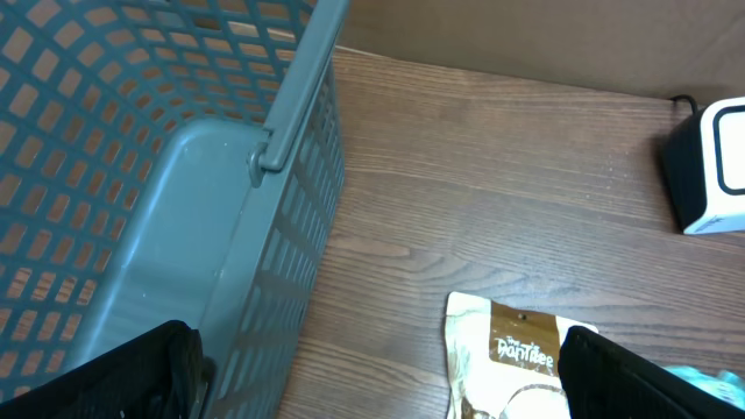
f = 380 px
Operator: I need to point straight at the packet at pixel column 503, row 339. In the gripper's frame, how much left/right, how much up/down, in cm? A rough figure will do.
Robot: 13 cm right and 20 cm down
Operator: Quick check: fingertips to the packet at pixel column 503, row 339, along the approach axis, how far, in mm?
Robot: 205 mm
